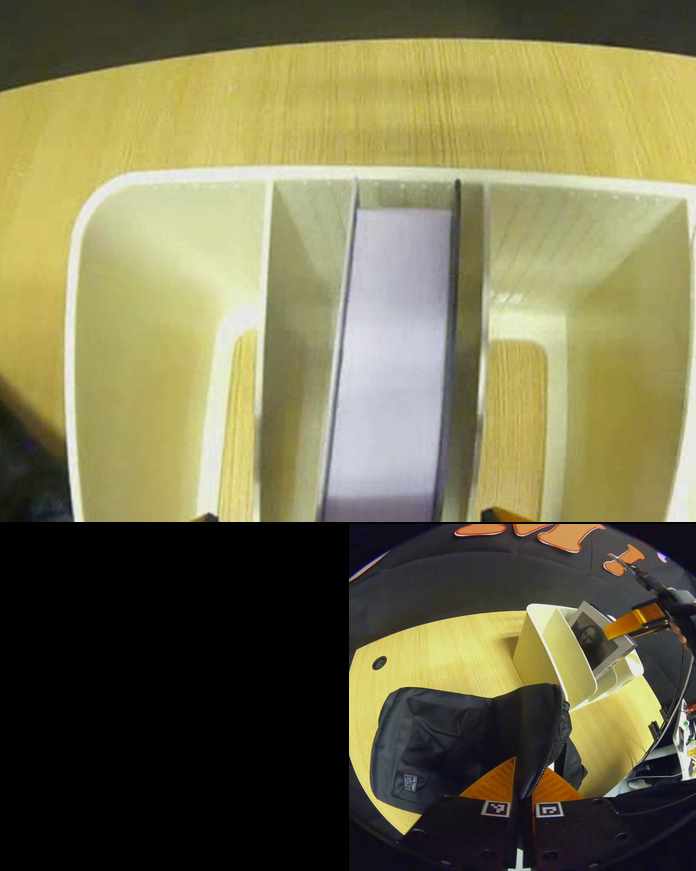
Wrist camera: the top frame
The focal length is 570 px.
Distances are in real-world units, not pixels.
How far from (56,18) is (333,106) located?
248 millimetres

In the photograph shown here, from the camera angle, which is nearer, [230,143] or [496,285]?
[496,285]

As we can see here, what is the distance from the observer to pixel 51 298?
0.415m

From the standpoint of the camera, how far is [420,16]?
404mm

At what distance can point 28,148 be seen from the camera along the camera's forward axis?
483mm

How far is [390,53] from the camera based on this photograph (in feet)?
1.500

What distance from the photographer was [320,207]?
0.239 meters

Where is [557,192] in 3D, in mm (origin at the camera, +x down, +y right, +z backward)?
(-32, 83, -210)

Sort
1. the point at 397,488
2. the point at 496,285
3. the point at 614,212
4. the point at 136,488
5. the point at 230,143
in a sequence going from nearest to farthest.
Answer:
the point at 397,488
the point at 614,212
the point at 136,488
the point at 496,285
the point at 230,143

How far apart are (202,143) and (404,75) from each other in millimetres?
179

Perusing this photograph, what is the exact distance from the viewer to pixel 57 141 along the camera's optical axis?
478 millimetres

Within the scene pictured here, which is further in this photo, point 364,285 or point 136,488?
point 136,488

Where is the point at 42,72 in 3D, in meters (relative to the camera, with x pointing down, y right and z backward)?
(-0.223, -0.304, -0.478)

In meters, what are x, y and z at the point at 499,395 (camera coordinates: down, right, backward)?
(0.098, 0.100, -0.346)

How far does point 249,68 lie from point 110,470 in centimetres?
38.8

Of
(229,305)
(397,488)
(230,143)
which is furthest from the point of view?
(230,143)

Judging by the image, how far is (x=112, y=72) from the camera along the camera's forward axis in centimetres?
49.4

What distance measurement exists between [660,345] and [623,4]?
0.305 meters

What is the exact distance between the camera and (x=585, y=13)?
1.225 ft

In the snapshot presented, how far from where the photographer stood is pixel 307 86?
0.455 metres

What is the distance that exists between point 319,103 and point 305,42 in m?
0.071

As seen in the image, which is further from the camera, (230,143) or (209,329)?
(230,143)

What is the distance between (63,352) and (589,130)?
459mm
